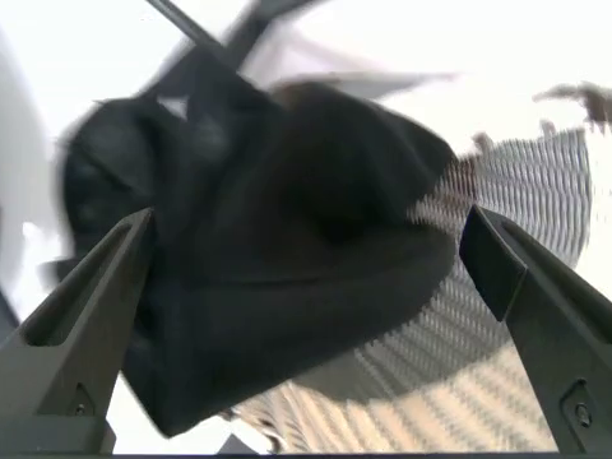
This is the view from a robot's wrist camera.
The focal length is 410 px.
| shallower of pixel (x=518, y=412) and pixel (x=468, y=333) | pixel (x=518, y=412) |
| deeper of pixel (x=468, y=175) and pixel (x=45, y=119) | pixel (x=468, y=175) |
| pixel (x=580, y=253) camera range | 0.508 meters |
